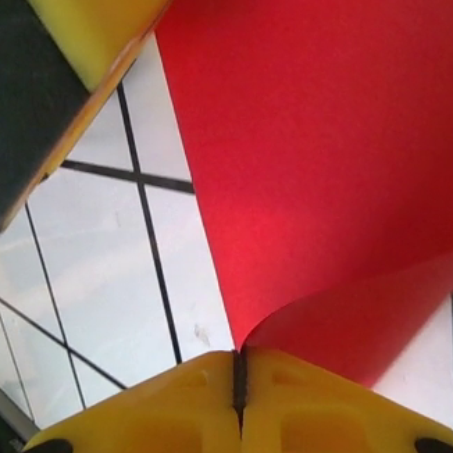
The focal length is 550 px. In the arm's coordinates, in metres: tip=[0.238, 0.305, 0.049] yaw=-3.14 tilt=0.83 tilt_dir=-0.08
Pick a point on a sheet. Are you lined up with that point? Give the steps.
Sheet: at (368, 75)
Going straight down, the gripper lands at: (358, 299)
Offset right in the picture ≈ -0.002 m
Offset up in the picture ≈ 0.046 m
Picture right, in the arm's axes = (cos(yaw), sin(yaw)) = (cos(-3.14), sin(-3.14)) = (-1.000, -0.002)
Picture up, in the arm's axes = (-sin(yaw), cos(yaw)) = (0.002, -1.000)
Move = offset right · picture right + offset up · picture up = -0.002 · (-1.000, -0.002) + 0.046 · (0.002, -1.000) = (0.002, -0.046) m
Goal = tip + move = (0.238, 0.305) + (0.002, -0.046) = (0.240, 0.259) m
Length of the move = √(0.002² + (-0.046)²) = 0.046 m
Lined up (within 0.02 m)? 0.046 ≥ 0.02, so no
